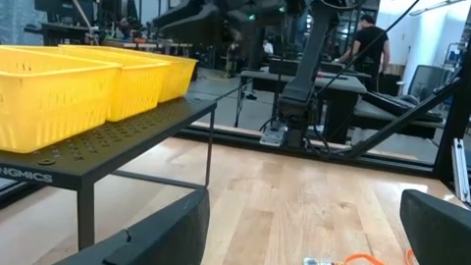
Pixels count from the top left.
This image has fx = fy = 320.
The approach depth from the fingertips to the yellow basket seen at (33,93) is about 0.101 metres.
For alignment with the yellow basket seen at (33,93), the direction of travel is left.
